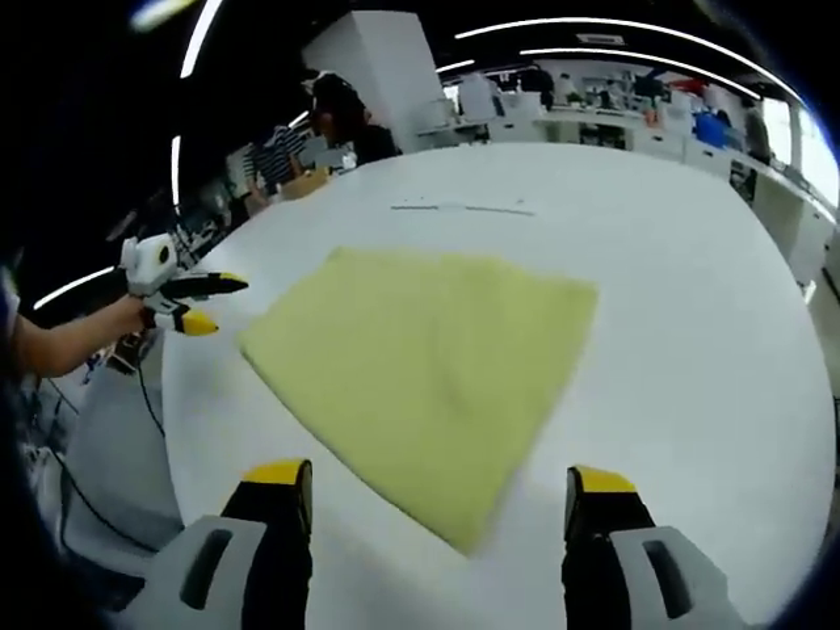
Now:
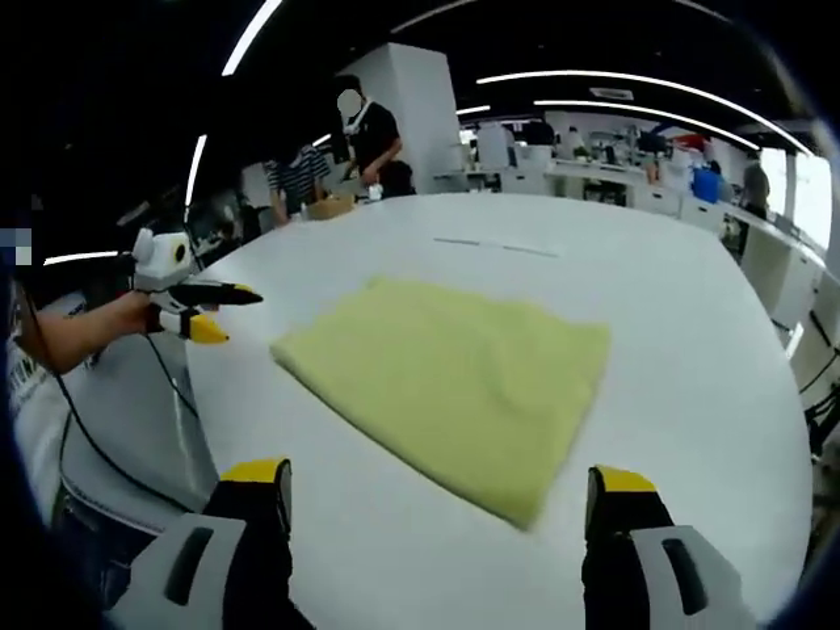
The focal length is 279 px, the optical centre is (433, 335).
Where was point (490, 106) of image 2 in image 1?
[474, 60]
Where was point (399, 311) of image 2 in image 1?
[331, 313]
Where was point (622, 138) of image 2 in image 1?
[617, 83]
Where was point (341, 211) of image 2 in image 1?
[315, 186]
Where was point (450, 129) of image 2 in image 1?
[431, 87]
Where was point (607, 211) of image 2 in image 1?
[602, 156]
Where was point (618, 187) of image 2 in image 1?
[616, 130]
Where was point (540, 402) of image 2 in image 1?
[472, 458]
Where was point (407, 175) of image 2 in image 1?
[388, 137]
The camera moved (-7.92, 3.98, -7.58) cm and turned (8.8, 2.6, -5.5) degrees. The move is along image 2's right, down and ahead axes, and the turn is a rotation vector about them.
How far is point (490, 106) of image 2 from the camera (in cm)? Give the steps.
In image 1: (474, 60)
Lens distortion: too large to triangulate
Depth: about 400.0 cm
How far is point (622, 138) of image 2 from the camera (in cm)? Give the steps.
In image 1: (617, 83)
Lens distortion: too large to triangulate
Depth: about 325.6 cm
